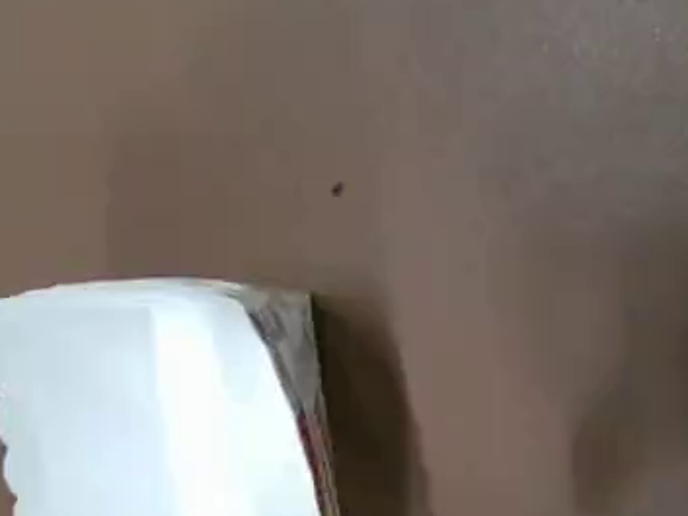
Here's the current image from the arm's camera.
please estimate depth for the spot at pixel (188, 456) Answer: 0.195 m.
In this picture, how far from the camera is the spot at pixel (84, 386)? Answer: 0.177 m.
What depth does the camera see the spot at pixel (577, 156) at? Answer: 0.154 m.
